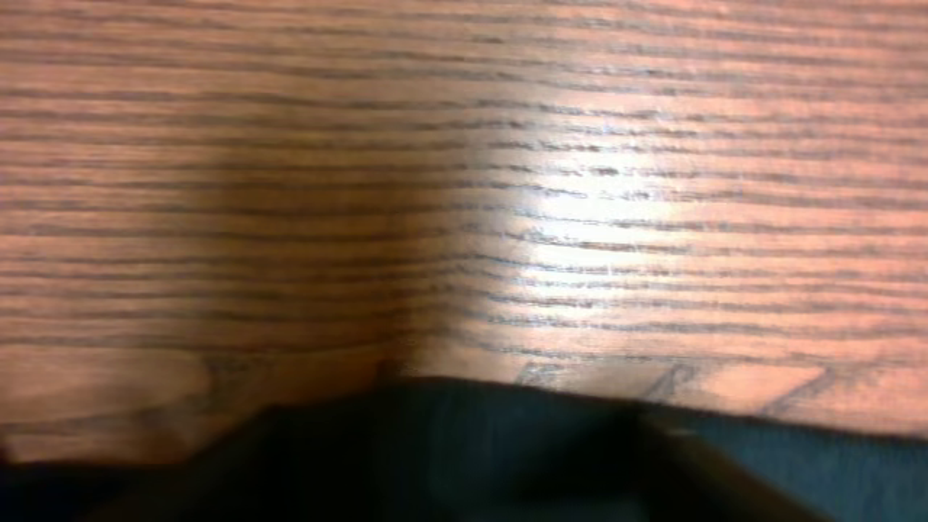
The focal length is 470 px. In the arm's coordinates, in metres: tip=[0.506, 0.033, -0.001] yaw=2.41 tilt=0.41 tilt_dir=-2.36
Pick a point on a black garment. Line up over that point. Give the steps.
Black garment: pixel (432, 448)
Spot straight below the gripper: (460, 420)
Error right in the picture ~ -0.006 m
Error up in the picture ~ -0.005 m
Picture right, in the arm's axes = (cos(yaw), sin(yaw)) = (cos(2.41), sin(2.41)) = (-0.744, 0.668)
Picture up, in the arm's axes = (-sin(yaw), cos(yaw)) = (-0.668, -0.744)
Move = error right * picture right + error up * picture up = -0.006 * (-0.744, 0.668) + (-0.005) * (-0.668, -0.744) = (0.008, 0.000) m
New position = tip + move = (0.506, 0.033) + (0.008, 0.000) = (0.514, 0.033) m
Distance to move = sqrt(0.008**2 + 0.000**2) = 0.008 m
Lined up to begin with (within 0.02 m)? 0.008 < 0.02, so yes
